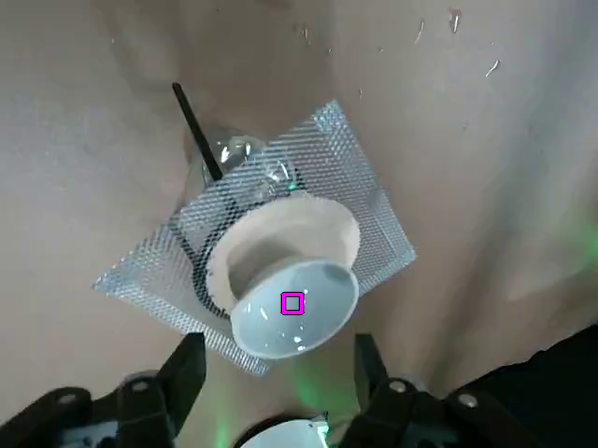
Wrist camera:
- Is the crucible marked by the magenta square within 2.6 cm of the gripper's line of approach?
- yes
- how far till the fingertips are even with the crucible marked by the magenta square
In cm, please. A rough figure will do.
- 2 cm
